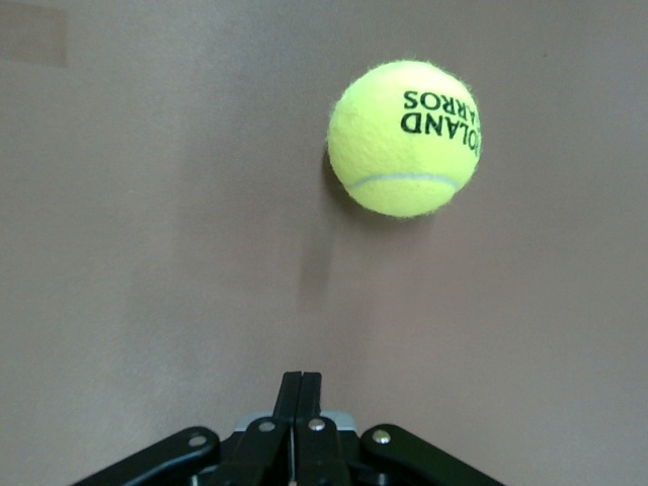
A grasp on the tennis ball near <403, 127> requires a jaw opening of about 6.4 centimeters.
